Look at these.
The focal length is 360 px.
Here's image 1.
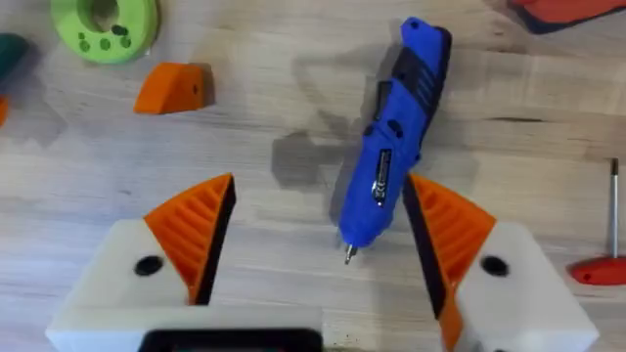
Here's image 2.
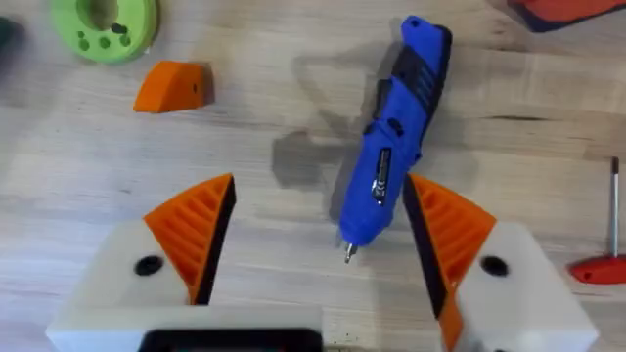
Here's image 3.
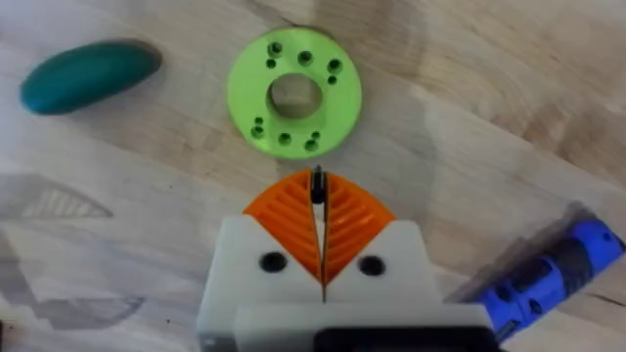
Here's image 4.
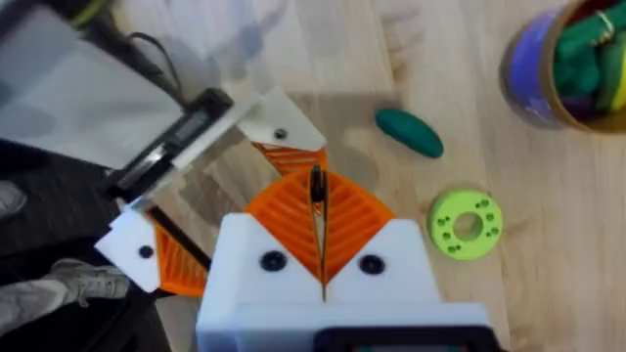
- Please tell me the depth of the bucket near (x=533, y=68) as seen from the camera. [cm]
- ~35.0 cm
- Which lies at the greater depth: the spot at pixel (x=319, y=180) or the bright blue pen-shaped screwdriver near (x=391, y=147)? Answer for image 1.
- the spot at pixel (x=319, y=180)
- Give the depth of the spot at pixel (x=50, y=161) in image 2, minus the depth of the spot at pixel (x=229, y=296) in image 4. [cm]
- 23.7 cm
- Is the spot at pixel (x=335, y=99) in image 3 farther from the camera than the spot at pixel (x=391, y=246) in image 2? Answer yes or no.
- no
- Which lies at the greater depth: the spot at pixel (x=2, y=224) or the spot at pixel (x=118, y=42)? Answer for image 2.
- the spot at pixel (x=2, y=224)
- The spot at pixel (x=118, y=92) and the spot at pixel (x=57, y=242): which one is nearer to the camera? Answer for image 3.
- the spot at pixel (x=118, y=92)
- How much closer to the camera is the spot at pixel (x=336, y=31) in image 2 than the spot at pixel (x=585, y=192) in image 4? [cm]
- 13.5 cm
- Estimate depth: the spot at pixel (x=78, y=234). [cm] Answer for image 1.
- ~38.0 cm
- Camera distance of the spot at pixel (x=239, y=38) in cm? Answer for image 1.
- ~32.7 cm
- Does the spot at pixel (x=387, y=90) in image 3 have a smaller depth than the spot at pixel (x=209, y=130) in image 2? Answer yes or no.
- yes
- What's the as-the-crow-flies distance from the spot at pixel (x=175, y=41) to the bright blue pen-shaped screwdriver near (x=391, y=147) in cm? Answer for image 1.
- ~22.0 cm
